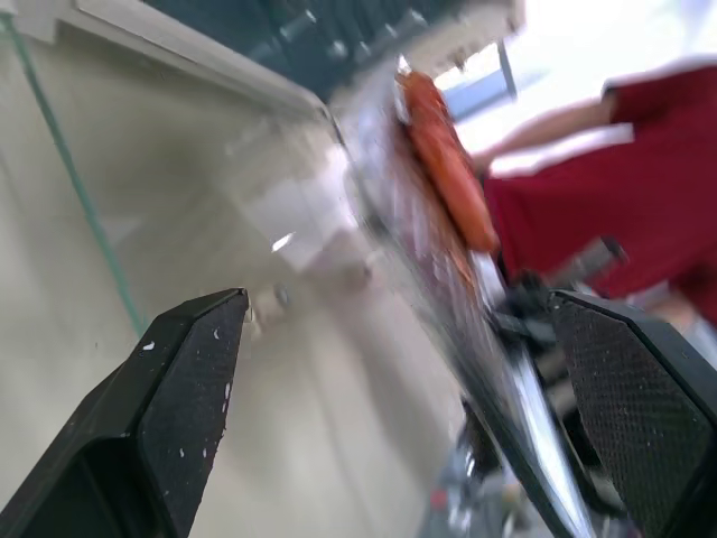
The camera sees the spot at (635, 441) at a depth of 0.071 m.
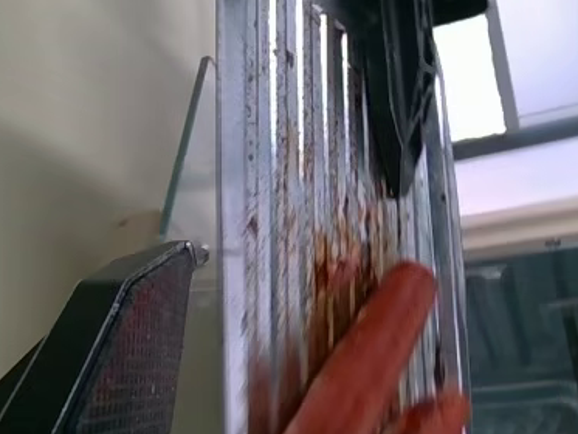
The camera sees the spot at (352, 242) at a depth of 0.148 m.
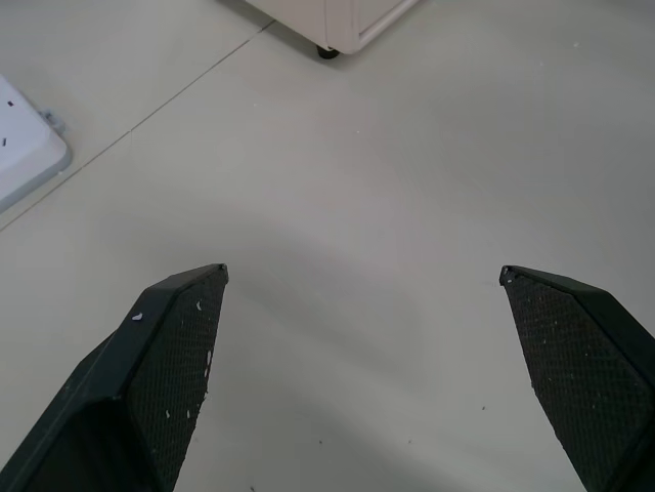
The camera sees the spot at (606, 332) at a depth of 0.066 m.
